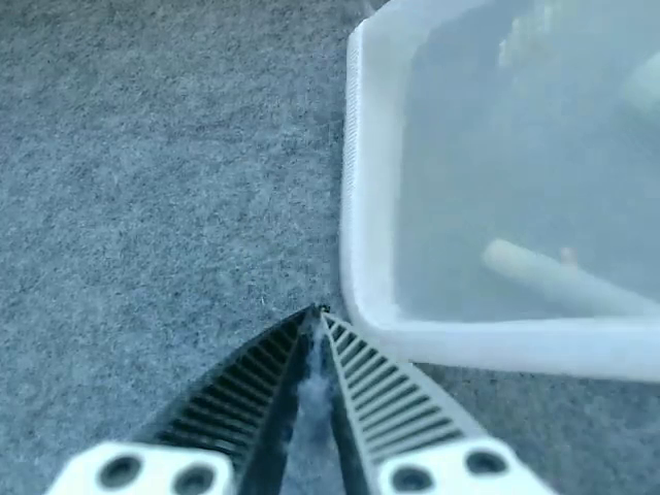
State how much farther from the camera the spot at pixel (x=471, y=47) is than the spot at pixel (x=632, y=231).
[1] 1.5 in
[2] 2.3 in
Answer:
1
For the log: distance between the spot at pixel (x=127, y=392) and the spot at pixel (x=471, y=47)?
[1] 4.7 in
[2] 7.5 in
Answer:
2
How long would a straight line from the spot at pixel (x=497, y=371) to the spot at pixel (x=285, y=217) be?
[1] 7.1 in
[2] 3.8 in
Answer:
2
Quick one: depth of the spot at pixel (x=127, y=392)?
[1] 7.0 in
[2] 11.8 in
Answer:
1
